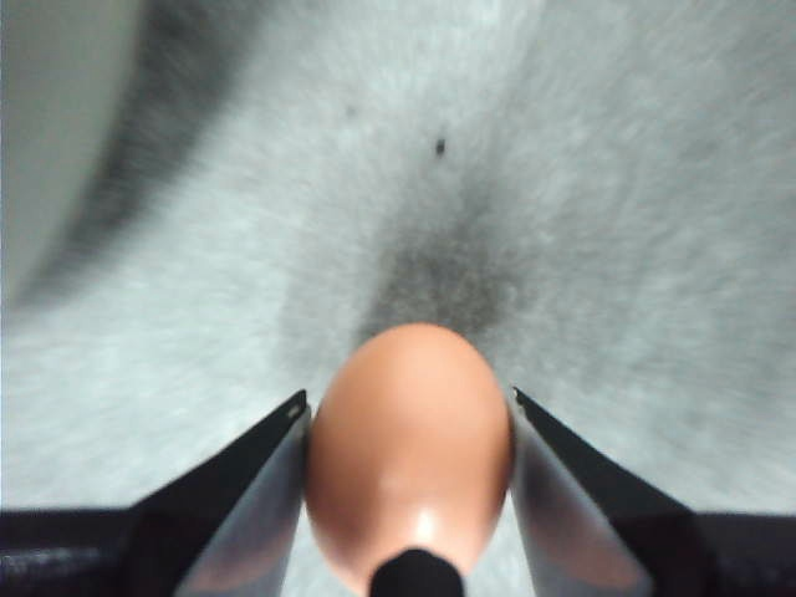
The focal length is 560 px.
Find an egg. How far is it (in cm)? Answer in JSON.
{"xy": [411, 454], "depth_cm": 9.6}
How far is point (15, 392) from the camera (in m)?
0.16
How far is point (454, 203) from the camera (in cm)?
14.5
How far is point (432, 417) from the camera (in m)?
0.10
